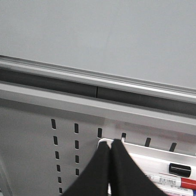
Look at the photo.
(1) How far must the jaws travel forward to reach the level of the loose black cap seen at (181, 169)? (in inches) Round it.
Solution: approx. 7 inches
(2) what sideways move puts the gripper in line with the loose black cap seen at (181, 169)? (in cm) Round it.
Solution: right: 11 centimeters
